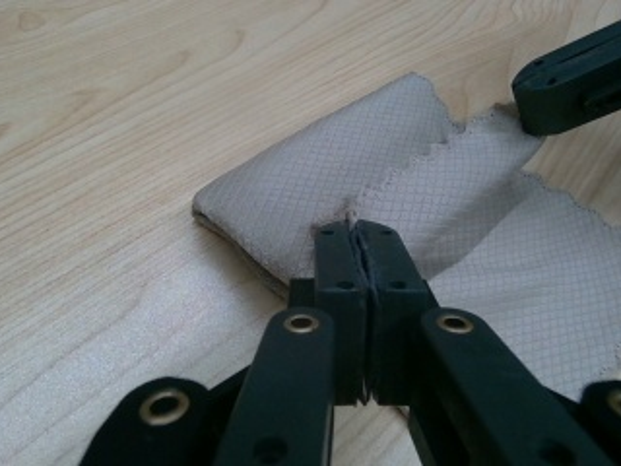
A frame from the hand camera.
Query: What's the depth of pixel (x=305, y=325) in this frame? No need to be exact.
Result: 7 centimeters
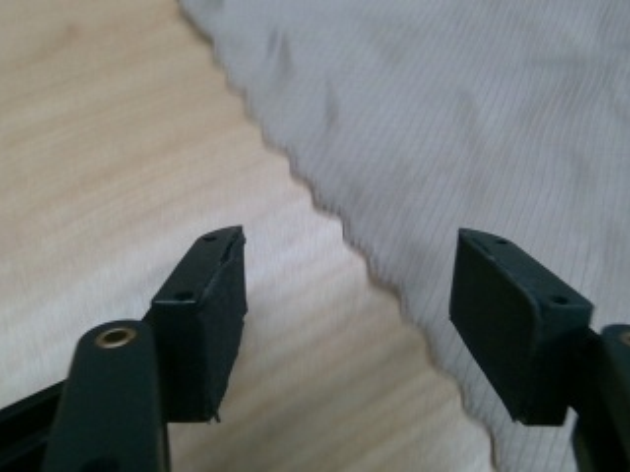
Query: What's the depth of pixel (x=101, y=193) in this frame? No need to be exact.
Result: 12 centimeters
